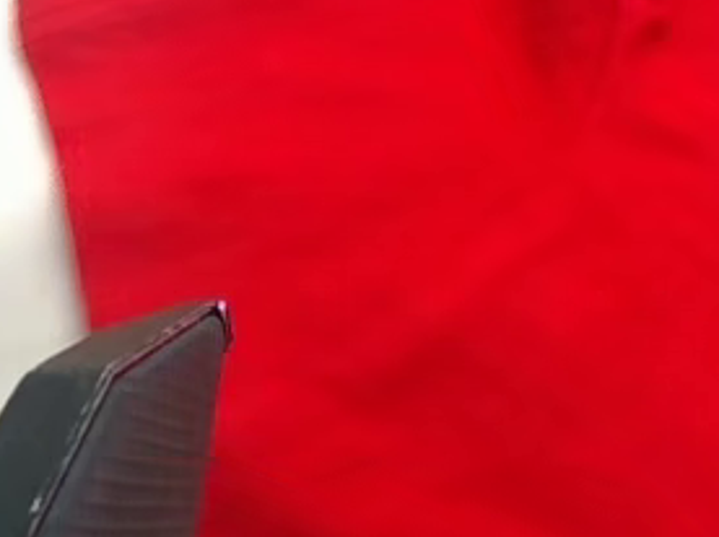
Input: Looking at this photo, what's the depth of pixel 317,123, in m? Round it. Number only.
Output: 0.20
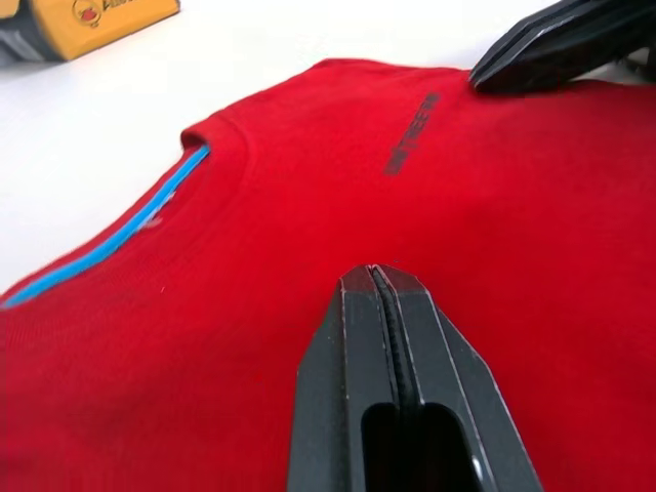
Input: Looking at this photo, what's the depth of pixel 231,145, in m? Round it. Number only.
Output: 0.17
